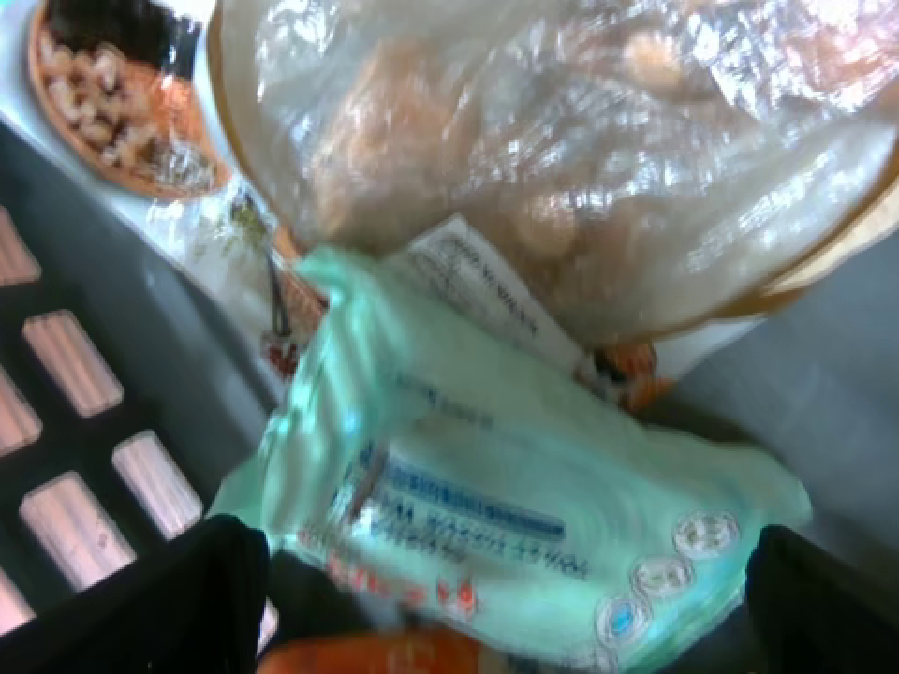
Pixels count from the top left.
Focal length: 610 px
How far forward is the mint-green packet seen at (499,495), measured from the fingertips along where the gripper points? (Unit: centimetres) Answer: around 1.5cm
